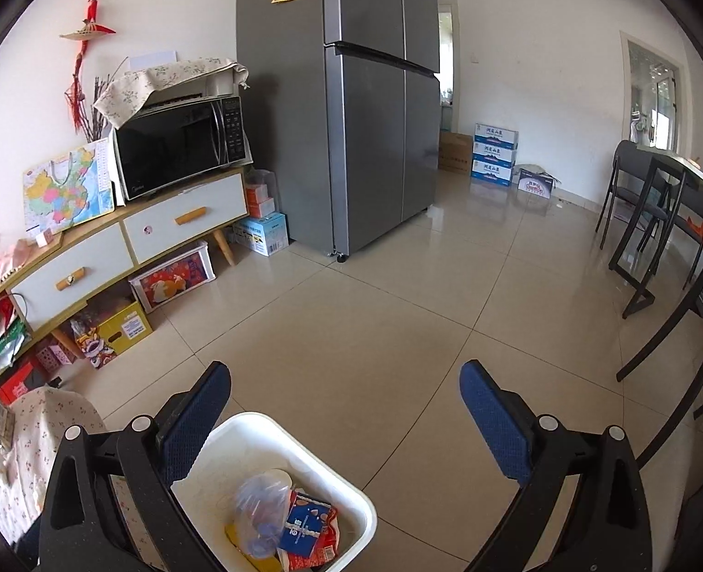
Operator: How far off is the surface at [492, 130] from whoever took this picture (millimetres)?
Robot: 2085 millimeters
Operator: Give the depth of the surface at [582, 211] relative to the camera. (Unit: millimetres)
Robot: 1893 millimeters
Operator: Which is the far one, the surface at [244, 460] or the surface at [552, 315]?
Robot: The surface at [552, 315]
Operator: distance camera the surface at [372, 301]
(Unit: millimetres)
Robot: 924 millimeters
